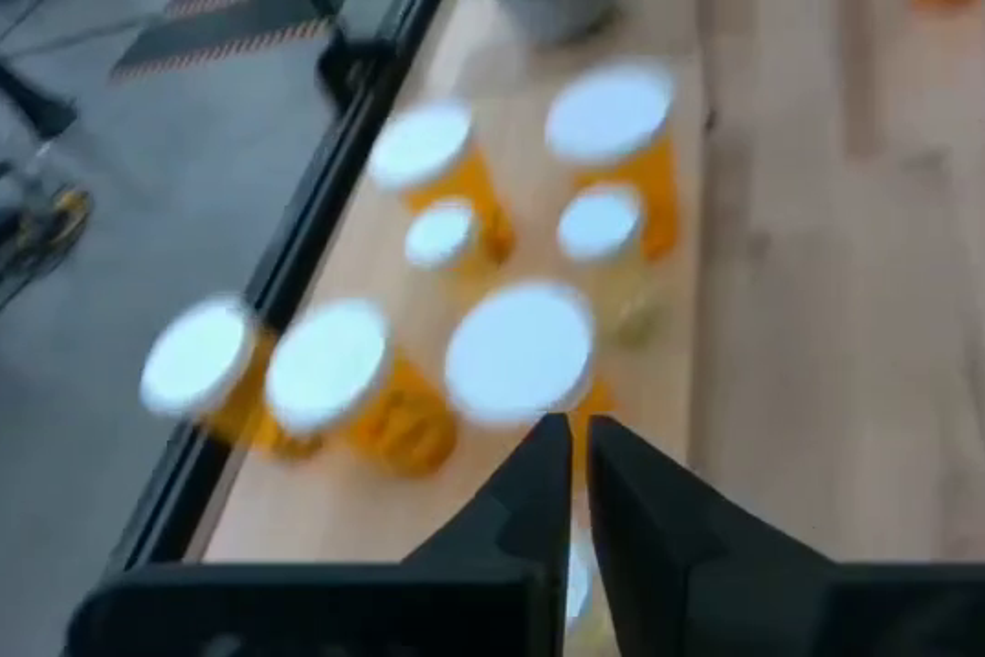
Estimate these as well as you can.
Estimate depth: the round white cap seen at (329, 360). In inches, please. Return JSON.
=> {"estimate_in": 7.7}
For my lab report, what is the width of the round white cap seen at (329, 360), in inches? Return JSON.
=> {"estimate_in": 1.8}
